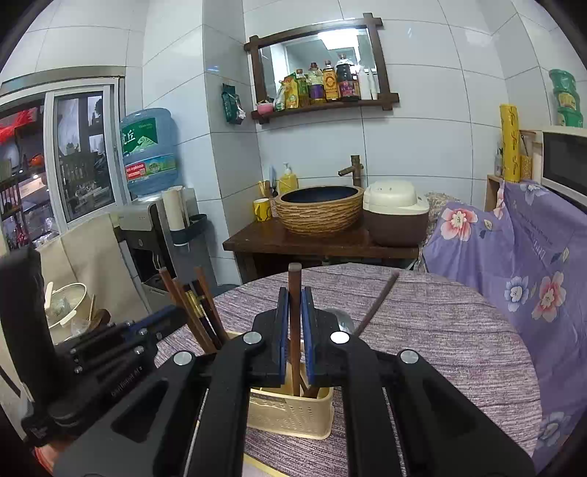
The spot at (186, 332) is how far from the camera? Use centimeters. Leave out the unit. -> 44.6
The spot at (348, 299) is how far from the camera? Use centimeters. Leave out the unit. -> 50.0
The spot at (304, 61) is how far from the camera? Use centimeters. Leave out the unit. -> 95.0
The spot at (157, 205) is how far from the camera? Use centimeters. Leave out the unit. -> 78.3
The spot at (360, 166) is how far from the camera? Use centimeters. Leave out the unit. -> 101.5
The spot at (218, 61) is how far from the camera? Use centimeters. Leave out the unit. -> 79.9
